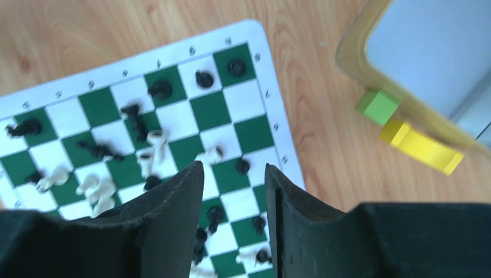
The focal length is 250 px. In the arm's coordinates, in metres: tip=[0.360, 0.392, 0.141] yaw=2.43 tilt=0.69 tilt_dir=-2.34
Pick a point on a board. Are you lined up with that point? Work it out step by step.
Board: at (229, 115)
Spot straight below the gripper: (233, 133)
Offset right in the picture ≈ -0.004 m
Offset up in the picture ≈ 0.019 m
Picture right, in the arm's axes = (cos(yaw), sin(yaw)) = (cos(2.43), sin(2.43)) = (-0.757, 0.653)
Picture up, in the arm's axes = (-sin(yaw), cos(yaw)) = (-0.653, -0.757)
Move = offset right · picture right + offset up · picture up = -0.004 · (-0.757, 0.653) + 0.019 · (-0.653, -0.757) = (-0.009, -0.017) m
Target = tip + move = (0.360, 0.392) + (-0.009, -0.017) = (0.351, 0.375) m
Length of the move = √((-0.009)² + (-0.017)²) = 0.019 m
Lined up (within 0.02 m)? 0.019 < 0.02, so yes
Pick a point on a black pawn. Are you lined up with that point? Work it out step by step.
Black pawn: at (235, 66)
Spot straight below the gripper: (233, 133)
Offset right in the picture ≈ 0.004 m
Offset up in the picture ≈ 0.068 m
Picture right, in the arm's axes = (cos(yaw), sin(yaw)) = (cos(2.43), sin(2.43)) = (-0.757, 0.653)
Picture up, in the arm's axes = (-sin(yaw), cos(yaw)) = (-0.653, -0.757)
Move = offset right · picture right + offset up · picture up = 0.004 · (-0.757, 0.653) + 0.068 · (-0.653, -0.757) = (-0.047, -0.049) m
Target = tip + move = (0.360, 0.392) + (-0.047, -0.049) = (0.313, 0.343) m
Length of the move = √((-0.047)² + (-0.049)²) = 0.068 m
Lined up (within 0.02 m)? 0.068 ≥ 0.02, so no
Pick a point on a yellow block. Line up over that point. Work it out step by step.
Yellow block: at (413, 143)
Spot straight below the gripper: (233, 133)
Offset right in the picture ≈ 0.188 m
Offset up in the picture ≈ -0.011 m
Picture right, in the arm's axes = (cos(yaw), sin(yaw)) = (cos(2.43), sin(2.43)) = (-0.757, 0.653)
Picture up, in the arm's axes = (-sin(yaw), cos(yaw)) = (-0.653, -0.757)
Move = offset right · picture right + offset up · picture up = 0.188 · (-0.757, 0.653) + (-0.011) · (-0.653, -0.757) = (-0.135, 0.131) m
Target = tip + move = (0.360, 0.392) + (-0.135, 0.131) = (0.225, 0.523) m
Length of the move = √((-0.135)² + 0.131²) = 0.188 m
Lined up to begin with (within 0.02 m)? 0.188 ≥ 0.02, so no
